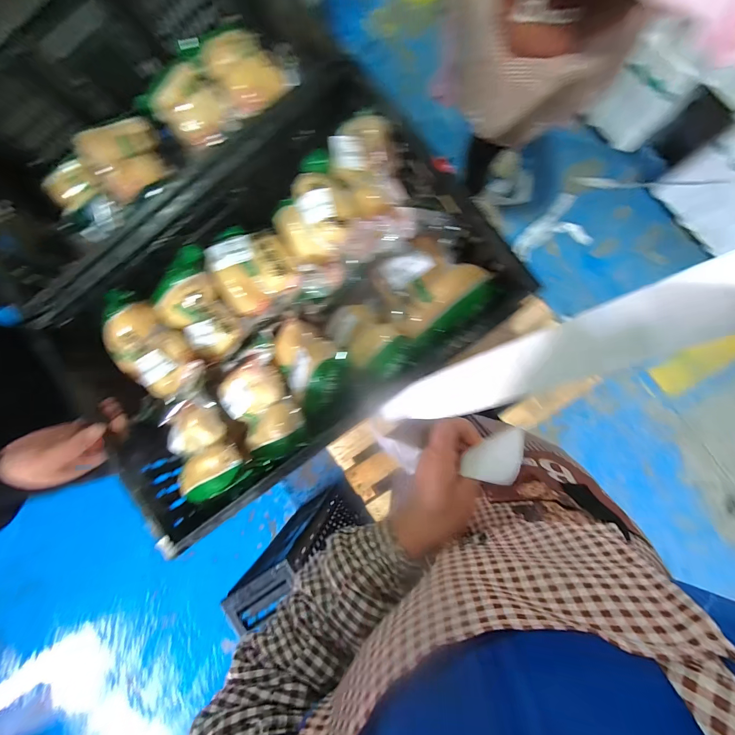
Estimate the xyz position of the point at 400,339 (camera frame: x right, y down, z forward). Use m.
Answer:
(0.046, -0.040, 0.464)

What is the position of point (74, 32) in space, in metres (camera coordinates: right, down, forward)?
(-0.478, -0.547, 0.536)

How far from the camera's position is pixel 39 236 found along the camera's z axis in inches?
24.76

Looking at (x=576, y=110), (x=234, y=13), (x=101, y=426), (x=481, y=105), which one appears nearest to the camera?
(x=101, y=426)

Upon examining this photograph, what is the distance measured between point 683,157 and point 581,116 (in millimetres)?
358

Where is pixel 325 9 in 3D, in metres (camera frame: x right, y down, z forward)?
(-0.174, -1.484, 1.358)

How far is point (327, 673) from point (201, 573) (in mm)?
1553

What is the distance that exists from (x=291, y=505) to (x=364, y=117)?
137.9 centimetres

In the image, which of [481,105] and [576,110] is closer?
[481,105]

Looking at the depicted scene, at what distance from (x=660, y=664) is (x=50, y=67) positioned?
0.990 meters

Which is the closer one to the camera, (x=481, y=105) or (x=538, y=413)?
(x=481, y=105)

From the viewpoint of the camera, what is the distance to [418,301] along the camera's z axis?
1.533 ft

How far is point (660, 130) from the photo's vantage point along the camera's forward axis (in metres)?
1.076

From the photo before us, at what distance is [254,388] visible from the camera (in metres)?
0.475

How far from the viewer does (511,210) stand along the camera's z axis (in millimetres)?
1356

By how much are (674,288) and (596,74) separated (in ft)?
2.666

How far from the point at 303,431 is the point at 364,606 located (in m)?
0.246

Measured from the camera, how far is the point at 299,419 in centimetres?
47.4

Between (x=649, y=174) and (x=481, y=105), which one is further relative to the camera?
(x=649, y=174)

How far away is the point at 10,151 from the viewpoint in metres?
0.591

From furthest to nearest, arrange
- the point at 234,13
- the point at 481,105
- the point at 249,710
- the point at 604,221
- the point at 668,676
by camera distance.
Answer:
the point at 604,221 > the point at 481,105 > the point at 234,13 > the point at 249,710 > the point at 668,676

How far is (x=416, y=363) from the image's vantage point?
1.533 feet

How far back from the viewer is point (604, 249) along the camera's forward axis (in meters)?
1.433
